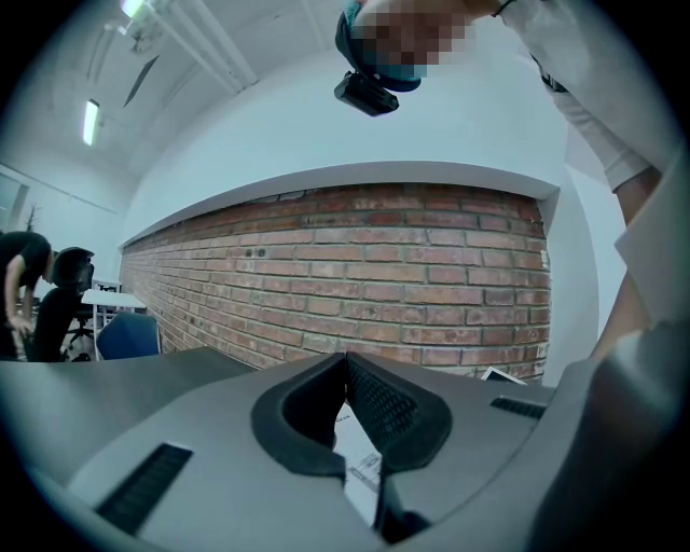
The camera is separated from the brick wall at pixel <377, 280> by 50.1cm.
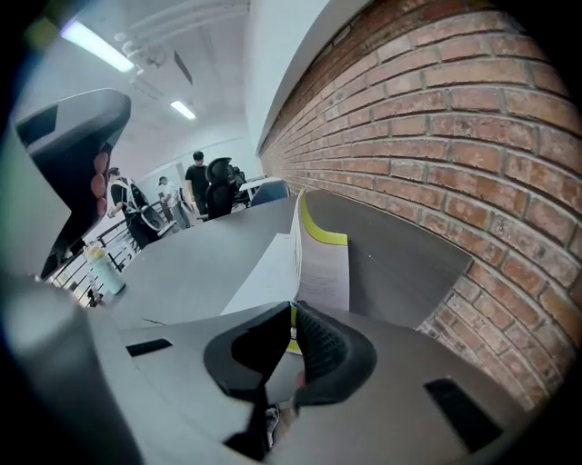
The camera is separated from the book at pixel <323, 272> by 24.3cm.
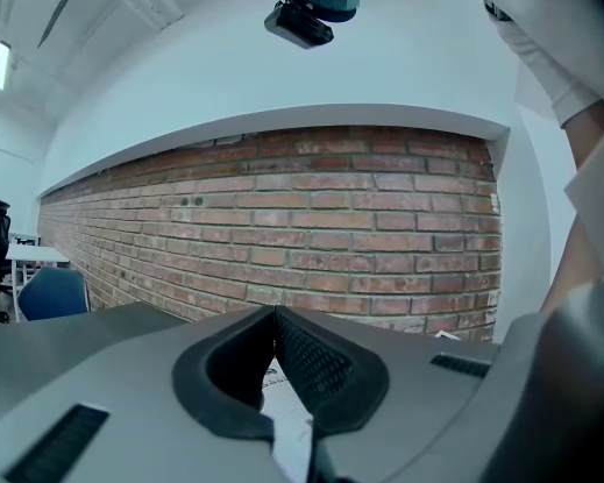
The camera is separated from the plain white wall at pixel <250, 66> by 43.4cm.
